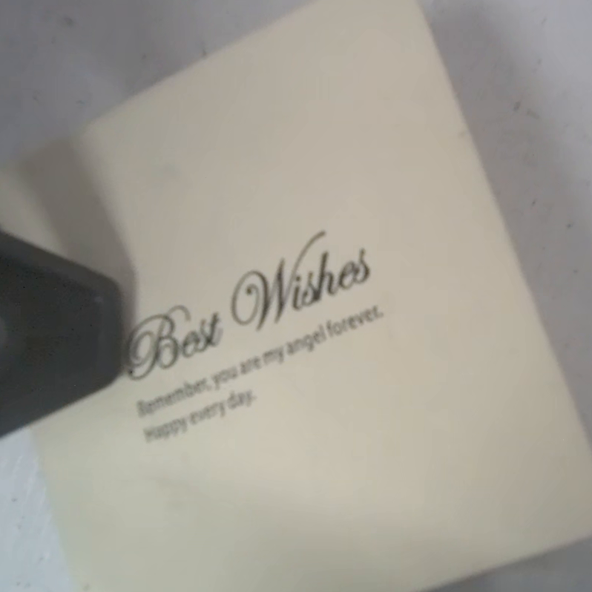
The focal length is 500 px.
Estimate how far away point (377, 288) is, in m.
0.07
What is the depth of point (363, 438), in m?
0.07
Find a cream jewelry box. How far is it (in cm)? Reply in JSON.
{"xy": [325, 318], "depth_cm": 7.5}
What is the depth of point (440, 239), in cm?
7.4
